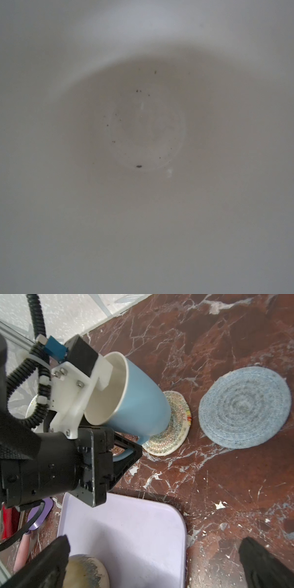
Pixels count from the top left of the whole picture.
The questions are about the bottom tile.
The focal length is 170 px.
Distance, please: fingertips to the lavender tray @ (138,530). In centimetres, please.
20.8 centimetres.
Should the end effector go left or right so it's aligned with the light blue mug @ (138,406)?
Left.
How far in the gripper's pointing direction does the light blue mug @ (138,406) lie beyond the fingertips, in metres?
0.132 metres.
